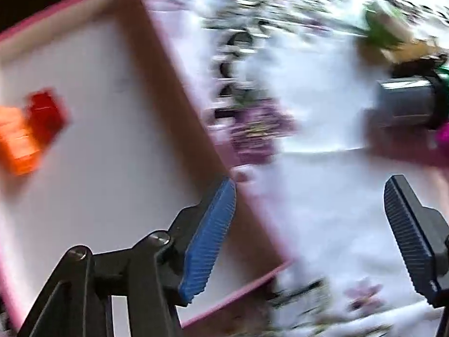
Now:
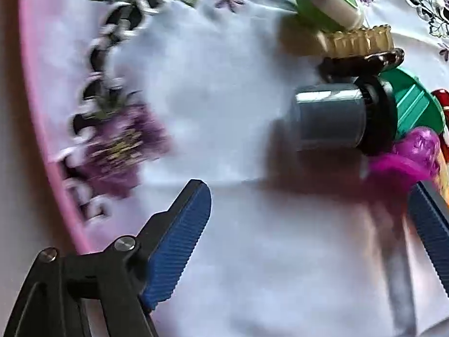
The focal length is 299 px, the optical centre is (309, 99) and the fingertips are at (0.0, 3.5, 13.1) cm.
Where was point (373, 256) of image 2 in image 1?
out of view
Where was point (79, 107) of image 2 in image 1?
[214, 103]
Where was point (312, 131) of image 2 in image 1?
[399, 109]
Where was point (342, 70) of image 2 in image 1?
[406, 71]
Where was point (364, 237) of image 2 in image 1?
[441, 192]
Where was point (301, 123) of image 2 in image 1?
[391, 105]
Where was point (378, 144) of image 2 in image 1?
[441, 120]
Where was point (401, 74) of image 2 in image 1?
[448, 72]
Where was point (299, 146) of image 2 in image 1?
[390, 122]
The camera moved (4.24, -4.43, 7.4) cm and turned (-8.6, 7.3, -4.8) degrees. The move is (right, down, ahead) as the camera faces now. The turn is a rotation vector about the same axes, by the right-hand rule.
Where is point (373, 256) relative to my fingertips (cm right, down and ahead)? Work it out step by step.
Match in image 1: out of view, so can't triangulate
Estimated depth ≈ 19.1 cm
Right of the camera ≈ 4.6 cm
Down from the camera ≈ 11.2 cm
Offset = (right, down, depth) - fingertips = (4.6, 11.2, 19.1) - (0.0, 3.5, 13.1) = (4.6, 7.7, 6.0) cm
Is that point where the fingertips would close? no
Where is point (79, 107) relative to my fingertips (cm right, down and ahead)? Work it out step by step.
Match in image 1: (214, 103)
Lens distortion: too large to triangulate
Estimated depth ≈ 15.0 cm
Right of the camera ≈ -14.7 cm
Down from the camera ≈ 0.5 cm
Offset = (right, down, depth) - fingertips = (-14.7, 0.5, 15.0) - (0.0, 3.5, 13.1) = (-14.7, -3.0, 1.9) cm
Is that point where the fingertips would close? no
